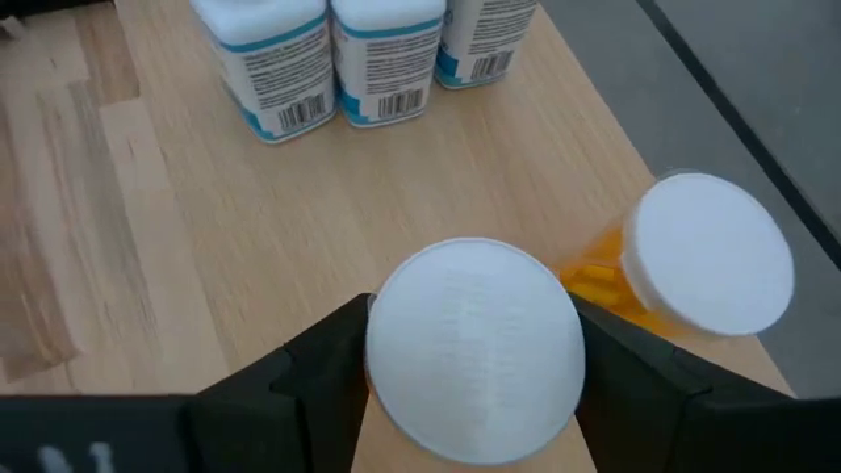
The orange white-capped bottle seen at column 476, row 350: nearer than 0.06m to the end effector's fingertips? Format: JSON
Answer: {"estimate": true}
